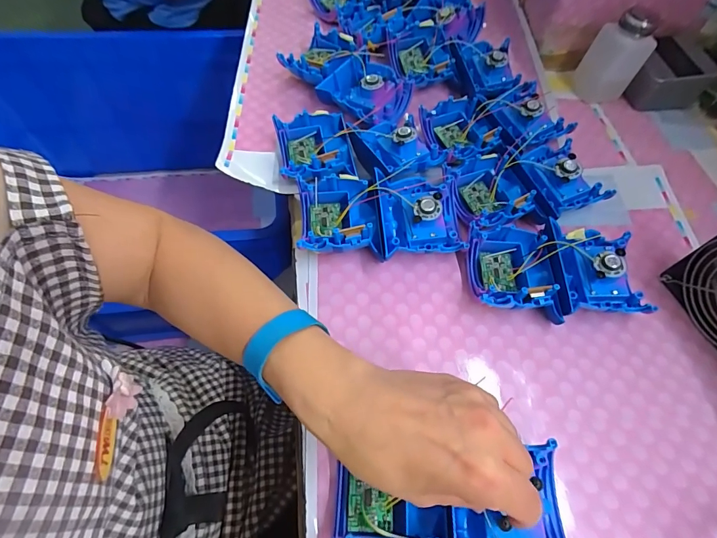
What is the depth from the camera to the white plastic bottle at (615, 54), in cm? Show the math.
Opposite edges: (648, 10), (584, 100)
True size across the view: about 14.2 cm
Size in the image = sqrt((648 - 584)^2 + (100 - 10)^2) = 110 px
Focal length: about 390 px
Depth = focal length * true size / size in the image = 390 * 14.2 / 110 = 50.3 cm
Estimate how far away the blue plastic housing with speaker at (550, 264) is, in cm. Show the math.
Opposite edges: (468, 281), (626, 261)
True size across the view: about 15.0 cm
Size in the image = sqrt((626 - 468)^2 + (281 - 261)^2) = 159 px
Depth = focal length * true size / size in the image = 390 * 15.0 / 159 = 36.8 cm
